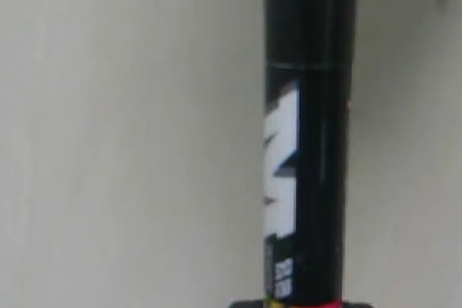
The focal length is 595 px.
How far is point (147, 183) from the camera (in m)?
0.156
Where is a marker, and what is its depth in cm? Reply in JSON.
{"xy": [306, 167], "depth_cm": 8.8}
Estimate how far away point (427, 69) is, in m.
0.134
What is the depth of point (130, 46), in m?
0.144
